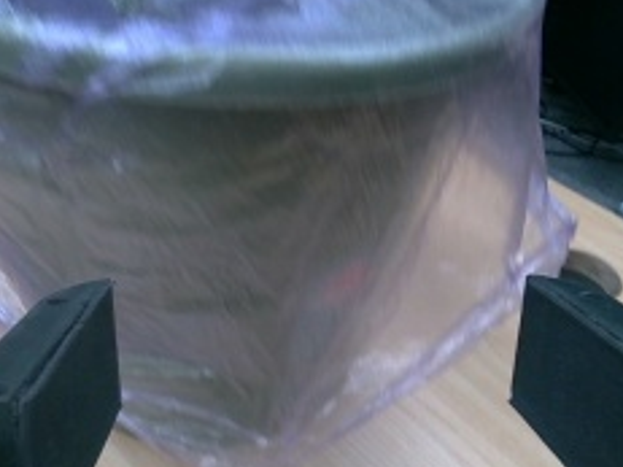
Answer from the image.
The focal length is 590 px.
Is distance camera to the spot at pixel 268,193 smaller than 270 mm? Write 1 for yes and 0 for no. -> 1
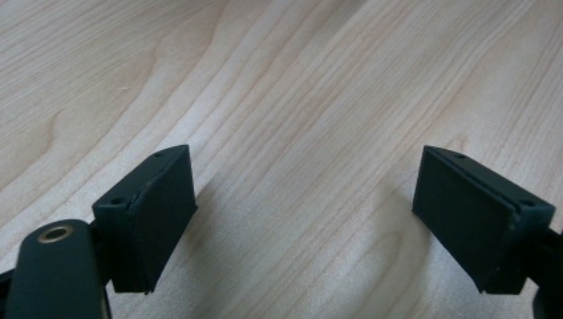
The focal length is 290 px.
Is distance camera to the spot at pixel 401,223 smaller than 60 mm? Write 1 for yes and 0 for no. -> 0
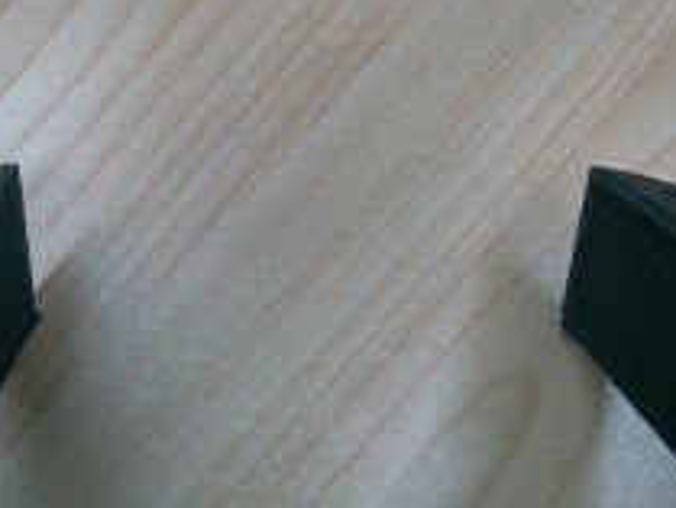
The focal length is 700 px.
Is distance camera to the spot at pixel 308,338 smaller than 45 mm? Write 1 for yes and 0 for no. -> 0
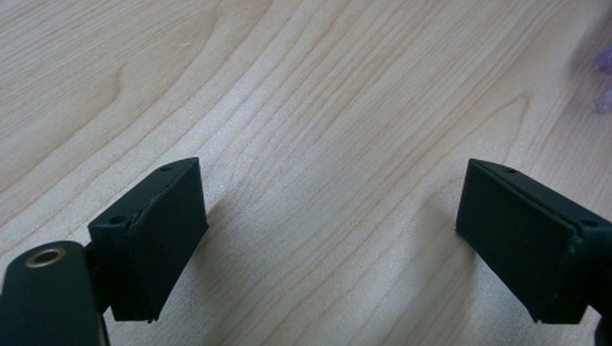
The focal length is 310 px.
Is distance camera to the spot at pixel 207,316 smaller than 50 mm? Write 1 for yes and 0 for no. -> 0
